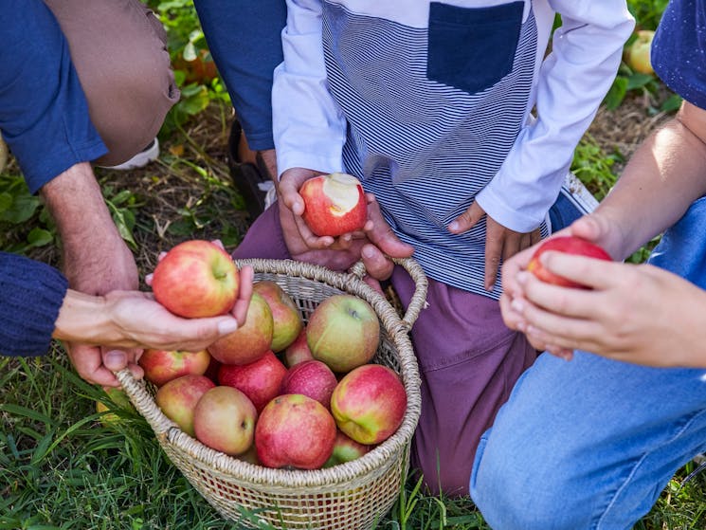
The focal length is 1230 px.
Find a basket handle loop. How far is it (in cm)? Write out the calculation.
Position in the image: (418, 286)
Opposite edges: (359, 261), (425, 304)
Size in the image = sqrt((425 - 359)**2 + (304 - 261)**2) = 79 px
Physical size ~ 7.5 cm
Distance = focal length * physical size / size in the image = 1230 * 7.5 / 79 = 116.8 cm
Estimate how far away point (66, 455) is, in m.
1.171
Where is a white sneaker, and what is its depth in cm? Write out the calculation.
Position in the image: (139, 158)
Opposite edges: (106, 169), (158, 148)
Size in the image = sqrt((158 - 106)**2 + (169 - 148)**2) = 56 px
Physical size ~ 6.9 cm
Distance = focal length * physical size / size in the image = 1230 * 6.9 / 56 = 151.6 cm
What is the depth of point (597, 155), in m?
1.555
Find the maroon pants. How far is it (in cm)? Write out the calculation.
Position in the image: (443, 360)
Opposite edges: (276, 204), (492, 420)
Size in the image = sqrt((492 - 276)**2 + (420 - 204)**2) = 305 px
Physical size ~ 29.6 cm
Distance = focal length * physical size / size in the image = 1230 * 29.6 / 305 = 119.4 cm
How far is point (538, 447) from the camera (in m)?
0.998
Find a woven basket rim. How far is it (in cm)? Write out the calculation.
Position in the image: (313, 474)
Opposite edges: (190, 454), (424, 298)
Size in the image = sqrt((424 - 190)**2 + (454 - 298)**2) = 281 px
Physical size ~ 23.8 cm
Distance = focal length * physical size / size in the image = 1230 * 23.8 / 281 = 104.2 cm
